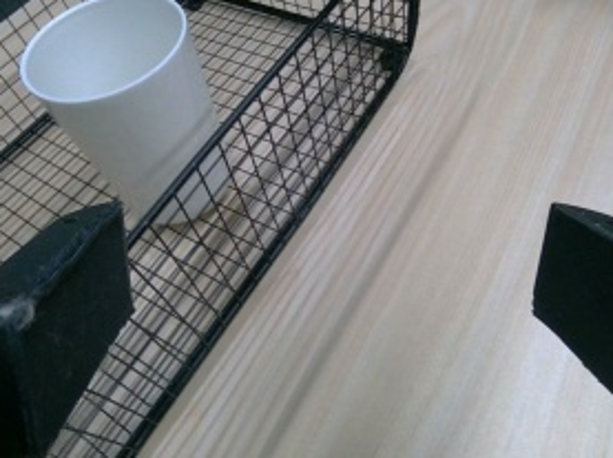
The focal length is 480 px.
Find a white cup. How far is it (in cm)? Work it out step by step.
Location: (125, 94)
Edges: (72, 138), (189, 40)
Size in pixels = sqrt((189 - 72)**2 + (138 - 40)**2) = 153 px
Physical size ~ 6.4 cm
Distance = focal length * physical size / size in pixels = 480 * 6.4 / 153 = 20.1 cm
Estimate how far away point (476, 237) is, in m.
0.249
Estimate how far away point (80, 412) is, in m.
0.223
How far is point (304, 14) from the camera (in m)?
0.379
